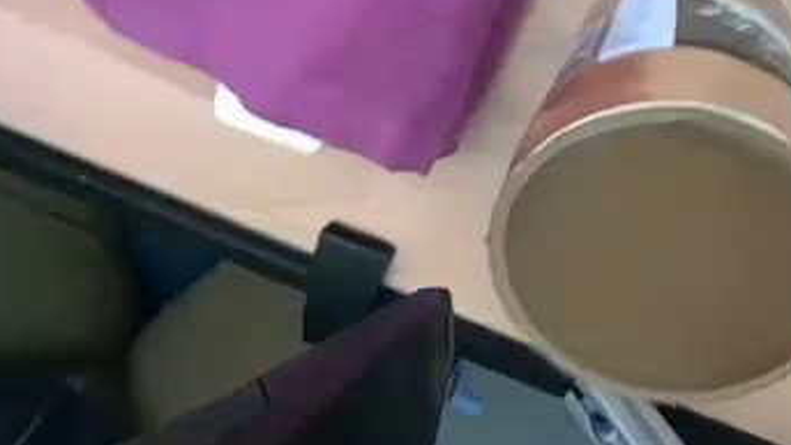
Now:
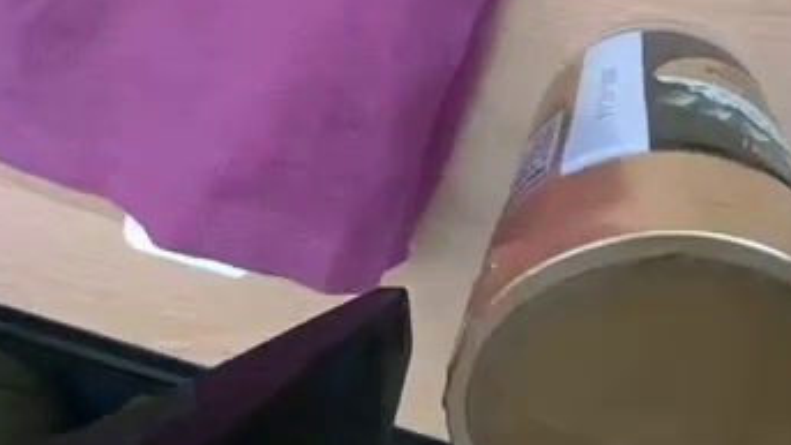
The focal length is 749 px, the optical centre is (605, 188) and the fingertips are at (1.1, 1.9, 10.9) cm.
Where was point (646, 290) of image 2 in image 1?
[658, 152]
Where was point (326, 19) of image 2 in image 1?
out of view
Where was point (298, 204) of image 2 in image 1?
[369, 89]
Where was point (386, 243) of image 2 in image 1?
[441, 131]
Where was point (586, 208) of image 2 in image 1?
[617, 83]
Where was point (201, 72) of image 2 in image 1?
out of view
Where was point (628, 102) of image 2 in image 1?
[662, 9]
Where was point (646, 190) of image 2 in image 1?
[667, 73]
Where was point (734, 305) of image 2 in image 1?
[728, 171]
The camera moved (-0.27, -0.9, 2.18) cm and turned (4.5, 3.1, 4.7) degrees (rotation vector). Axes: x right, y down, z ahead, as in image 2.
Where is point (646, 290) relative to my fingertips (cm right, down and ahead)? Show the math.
Match in image 1: (658, 152)
Lens distortion: small
With the camera's turn undone = (658, 152) rotated by (-4.5, -3.1, -4.7) degrees = (617, 208)
Disparity in y = 208 - 290 = -82 px
Pixels from centre = 208 - 188 = 20 px
Depth = (focal length * move down - pixels from centre * move ahead) / disparity = (749 * (-0.9) - 20 * 2.18) / (-82) = (-674.1 - 43.6) / (-82) = -717.7 / (-82) = 8.8 cm
Right of the camera = (x - centre x) * depth / focal length = (646 - 605) * 8.8 / 749 = 0.5 cm
Down from the camera = (y - centre y) * depth / focal length = (290 - 188) * 8.8 / 749 = 1.2 cm
From the fingertips = (right, down, depth) - fingertips = (0.5, 1.2, 8.8) - (1.1, 1.9, 10.9) = (-0.6, -0.7, -2.1) cm
Between the fingers? maybe
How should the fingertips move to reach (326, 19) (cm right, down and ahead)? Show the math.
Match in image 1: out of view, so can't triangulate
Depth ≈ 15.3 cm
Right of the camera = (x - centre x) * depth / focal length = (326 - 605) * 15.3 / 749 = -5.7 cm
Down from the camera = (y - centre y) * depth / focal length = (19 - 188) * 15.3 / 749 = -3.5 cm
From the fingertips = (right, down, depth) - fingertips = (-5.7, -3.5, 15.3) - (1.1, 1.9, 10.9) = (-6.8, -5.4, 4.4) cm
Between the fingers? no
